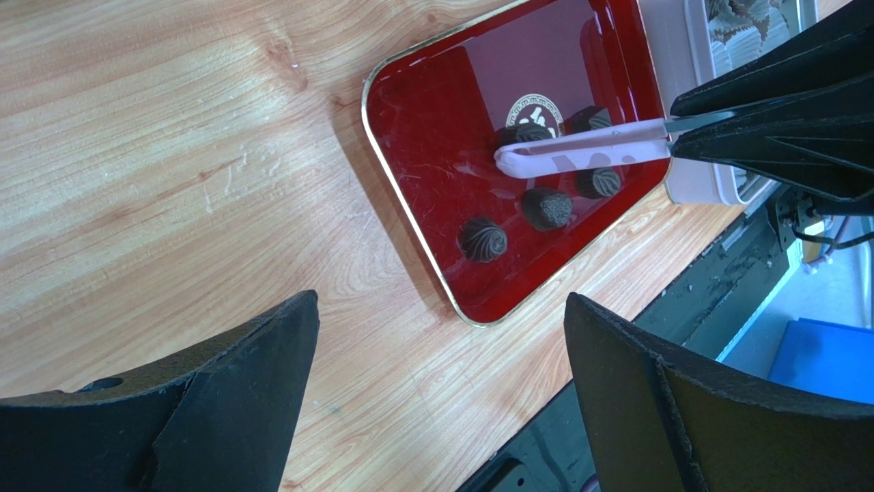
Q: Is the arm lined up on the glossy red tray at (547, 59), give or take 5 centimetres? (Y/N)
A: N
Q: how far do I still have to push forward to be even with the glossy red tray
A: That'd be 21.5 centimetres.
